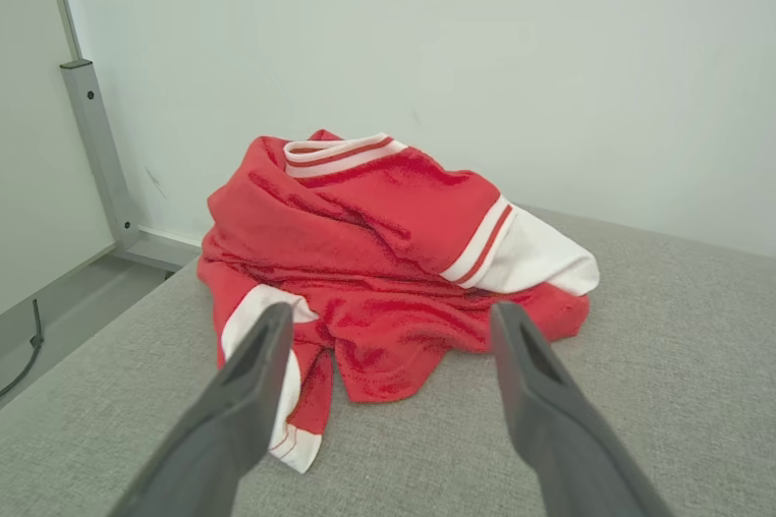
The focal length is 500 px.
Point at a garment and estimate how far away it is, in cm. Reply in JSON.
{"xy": [381, 240], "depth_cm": 25.4}
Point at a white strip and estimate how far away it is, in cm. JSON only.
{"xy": [453, 273], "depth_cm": 24.4}
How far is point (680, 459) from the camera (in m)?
0.219
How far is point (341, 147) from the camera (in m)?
0.279
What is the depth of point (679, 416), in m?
0.238
